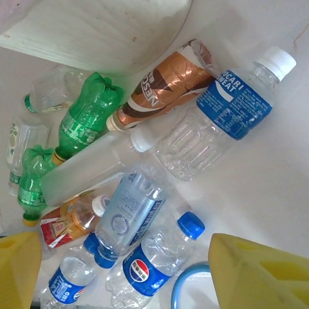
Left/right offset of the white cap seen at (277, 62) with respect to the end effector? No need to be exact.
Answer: Just about 6 inches right.
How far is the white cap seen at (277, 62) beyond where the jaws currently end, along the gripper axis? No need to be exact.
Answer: About 7 inches, forward only.
